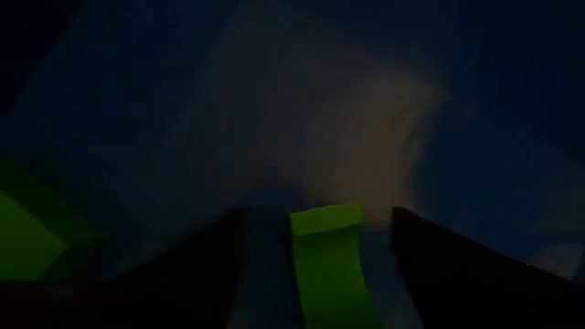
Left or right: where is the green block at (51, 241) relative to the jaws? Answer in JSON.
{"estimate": "left"}
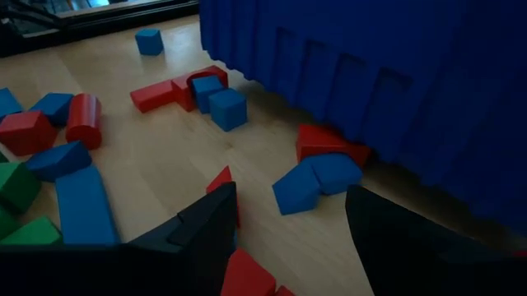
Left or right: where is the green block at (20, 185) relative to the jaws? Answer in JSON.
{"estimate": "left"}
